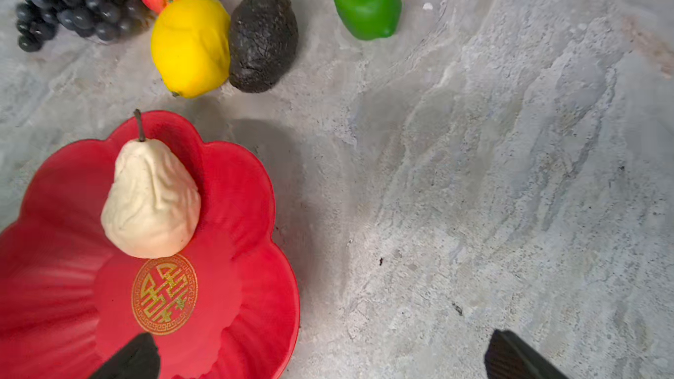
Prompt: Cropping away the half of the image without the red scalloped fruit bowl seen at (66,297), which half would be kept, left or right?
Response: Left.

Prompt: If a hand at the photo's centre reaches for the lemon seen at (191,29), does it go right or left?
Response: Left.

